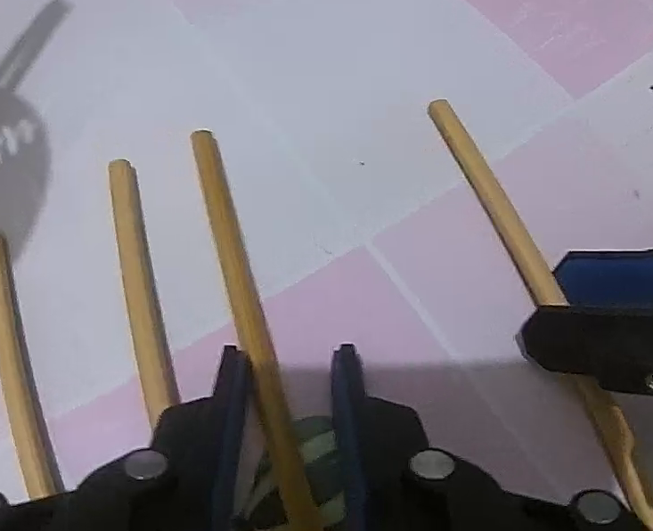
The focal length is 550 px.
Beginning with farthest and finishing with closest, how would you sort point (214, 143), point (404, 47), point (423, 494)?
point (404, 47), point (214, 143), point (423, 494)

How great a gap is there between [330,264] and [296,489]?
60 mm

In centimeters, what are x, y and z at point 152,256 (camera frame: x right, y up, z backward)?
(-4.7, 0.2, -14.5)

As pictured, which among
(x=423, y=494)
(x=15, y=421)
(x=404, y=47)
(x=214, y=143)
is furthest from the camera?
(x=404, y=47)

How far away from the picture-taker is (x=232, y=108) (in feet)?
0.551

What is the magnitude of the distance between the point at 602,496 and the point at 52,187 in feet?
0.528

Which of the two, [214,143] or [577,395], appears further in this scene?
[214,143]

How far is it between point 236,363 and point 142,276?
4.0 cm

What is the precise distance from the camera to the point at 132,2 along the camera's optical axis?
0.190 meters

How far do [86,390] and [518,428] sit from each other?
109 millimetres

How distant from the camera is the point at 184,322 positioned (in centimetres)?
13.7

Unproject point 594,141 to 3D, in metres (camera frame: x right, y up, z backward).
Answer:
(0.095, 0.042, -0.172)

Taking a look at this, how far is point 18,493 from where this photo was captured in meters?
0.113

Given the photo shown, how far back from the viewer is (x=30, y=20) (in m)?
0.185

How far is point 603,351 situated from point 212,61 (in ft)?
0.494

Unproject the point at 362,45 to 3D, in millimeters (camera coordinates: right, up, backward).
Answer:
(14, 78, -184)

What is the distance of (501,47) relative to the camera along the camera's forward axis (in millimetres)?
189

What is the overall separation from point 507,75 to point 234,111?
0.324 feet

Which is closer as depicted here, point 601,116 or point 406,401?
point 406,401

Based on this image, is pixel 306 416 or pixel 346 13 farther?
pixel 346 13

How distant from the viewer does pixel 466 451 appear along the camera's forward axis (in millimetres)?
126

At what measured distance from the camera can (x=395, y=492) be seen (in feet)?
0.256

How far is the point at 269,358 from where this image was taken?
0.133m
